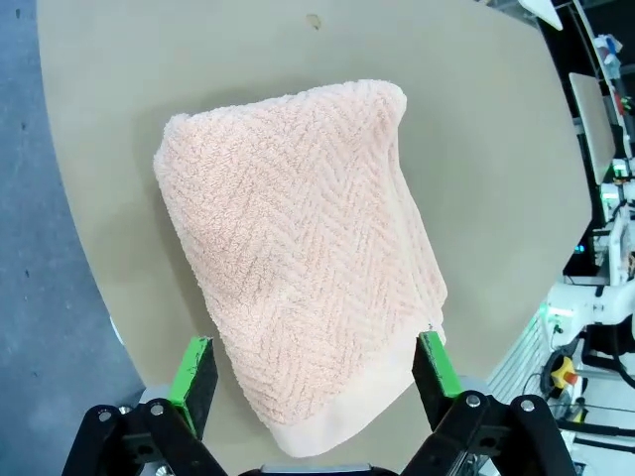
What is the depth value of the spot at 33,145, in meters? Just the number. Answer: 0.869
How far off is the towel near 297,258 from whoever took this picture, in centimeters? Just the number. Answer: 22.4
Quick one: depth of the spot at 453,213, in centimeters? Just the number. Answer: 42.3
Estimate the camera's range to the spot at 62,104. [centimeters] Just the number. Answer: 19.3
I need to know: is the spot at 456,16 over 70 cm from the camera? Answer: Nope.
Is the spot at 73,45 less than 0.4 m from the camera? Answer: Yep.
